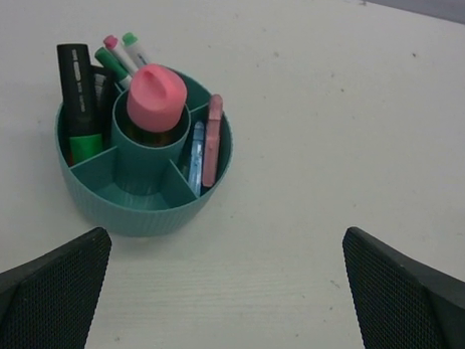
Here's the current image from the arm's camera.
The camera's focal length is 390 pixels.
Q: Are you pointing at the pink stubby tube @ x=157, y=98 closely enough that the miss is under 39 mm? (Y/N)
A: N
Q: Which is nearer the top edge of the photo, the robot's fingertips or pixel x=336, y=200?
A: pixel x=336, y=200
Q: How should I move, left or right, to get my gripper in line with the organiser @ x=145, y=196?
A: left
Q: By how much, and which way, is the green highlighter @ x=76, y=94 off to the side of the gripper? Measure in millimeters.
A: left 124
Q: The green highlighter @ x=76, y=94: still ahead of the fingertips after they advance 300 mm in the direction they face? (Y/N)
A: N
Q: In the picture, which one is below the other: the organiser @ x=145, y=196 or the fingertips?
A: the fingertips
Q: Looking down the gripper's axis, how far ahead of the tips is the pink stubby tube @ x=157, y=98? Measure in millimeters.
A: 152
